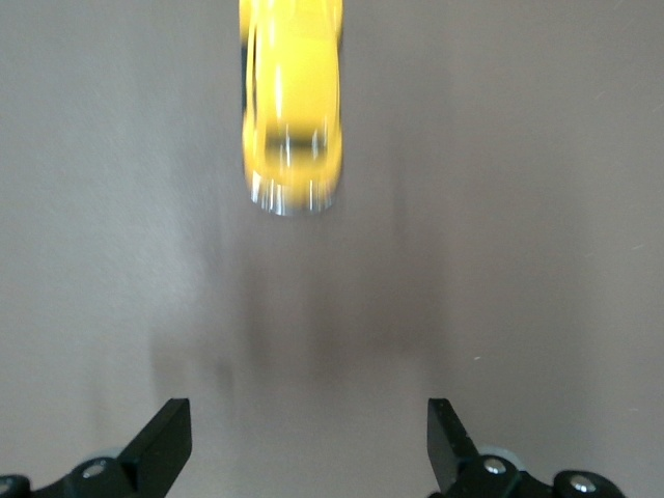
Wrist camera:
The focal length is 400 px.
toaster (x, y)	not visible
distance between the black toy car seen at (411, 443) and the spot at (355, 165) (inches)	not in frame
